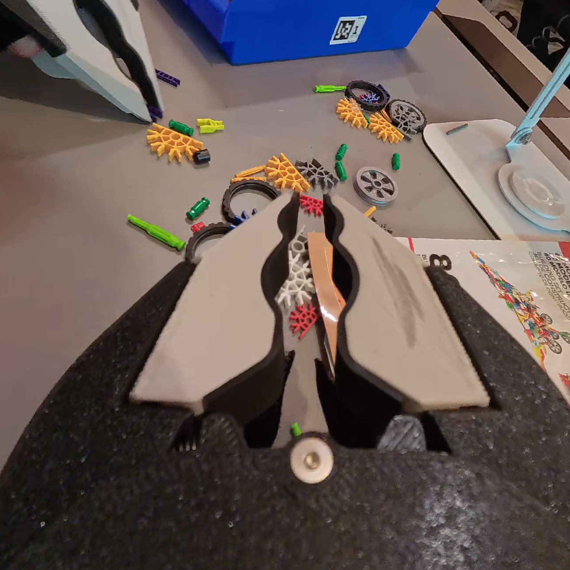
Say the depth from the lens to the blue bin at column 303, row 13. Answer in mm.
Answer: roughly 291 millimetres
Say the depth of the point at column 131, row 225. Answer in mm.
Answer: roughly 218 millimetres
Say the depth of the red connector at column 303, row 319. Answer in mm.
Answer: roughly 214 millimetres
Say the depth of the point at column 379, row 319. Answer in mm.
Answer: roughly 80 millimetres
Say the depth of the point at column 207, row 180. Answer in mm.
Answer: roughly 246 millimetres
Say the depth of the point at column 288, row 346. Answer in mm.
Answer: roughly 209 millimetres
